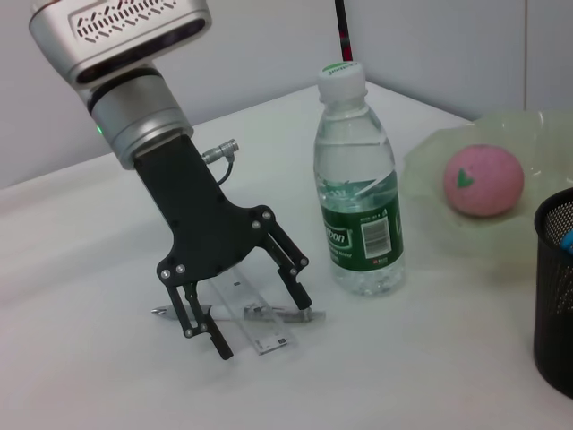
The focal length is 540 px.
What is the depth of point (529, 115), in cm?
53.3
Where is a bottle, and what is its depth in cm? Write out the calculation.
Position in the image: (354, 174)
Opposite edges: (316, 186), (396, 173)
Apparent size = √((396 − 316)² + (186 − 173)²) = 81 px
Physical size ≈ 5.8 cm
Depth = focal length × physical size ÷ apparent size = 540 × 5.8 ÷ 81 = 38.7 cm
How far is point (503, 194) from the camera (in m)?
0.467
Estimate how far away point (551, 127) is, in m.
0.521
